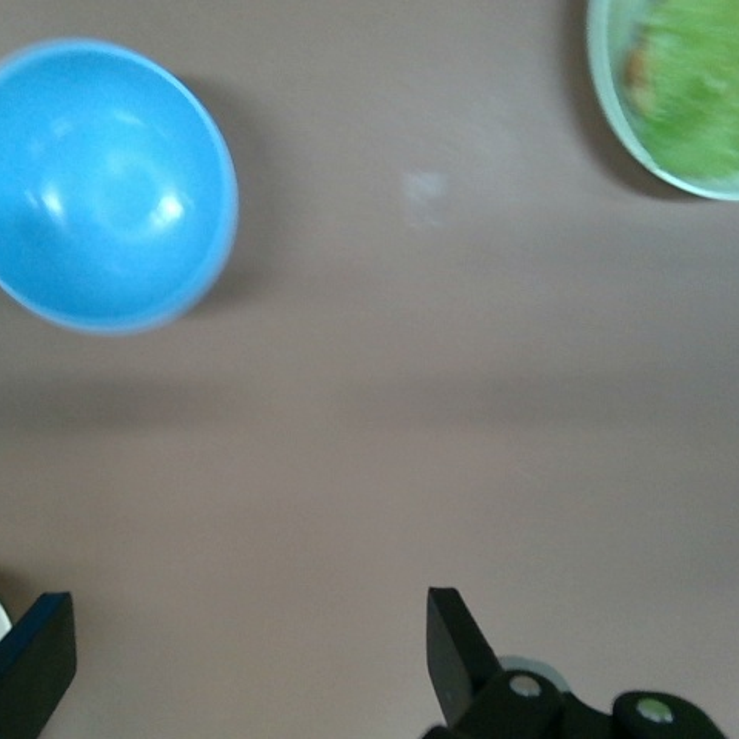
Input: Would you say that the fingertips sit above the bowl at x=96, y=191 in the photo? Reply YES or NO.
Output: NO
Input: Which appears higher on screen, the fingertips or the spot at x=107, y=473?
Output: the spot at x=107, y=473
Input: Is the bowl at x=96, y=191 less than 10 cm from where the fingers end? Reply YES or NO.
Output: NO
